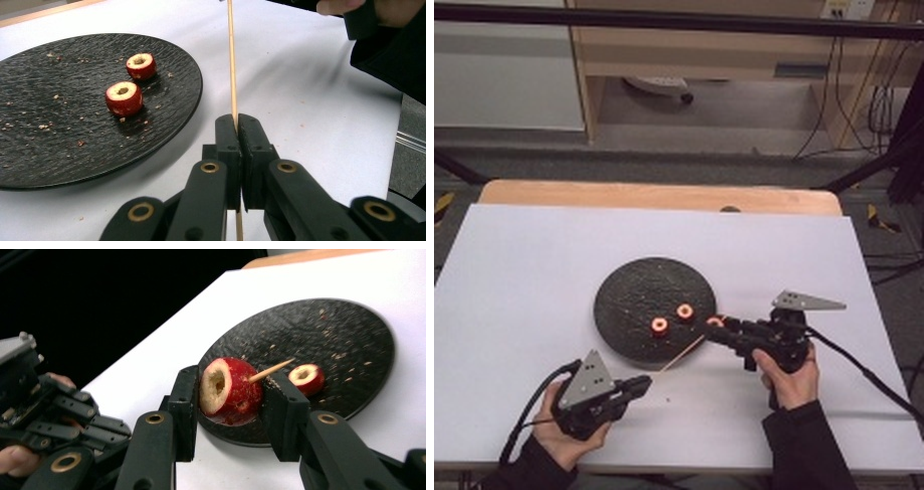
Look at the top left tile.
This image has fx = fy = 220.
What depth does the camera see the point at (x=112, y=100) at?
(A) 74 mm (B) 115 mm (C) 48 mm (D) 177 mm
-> D
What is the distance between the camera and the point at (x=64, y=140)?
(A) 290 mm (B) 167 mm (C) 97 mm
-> B
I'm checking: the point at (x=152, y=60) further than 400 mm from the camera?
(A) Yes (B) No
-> B
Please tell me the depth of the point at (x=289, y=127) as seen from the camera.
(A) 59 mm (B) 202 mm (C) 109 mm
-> B
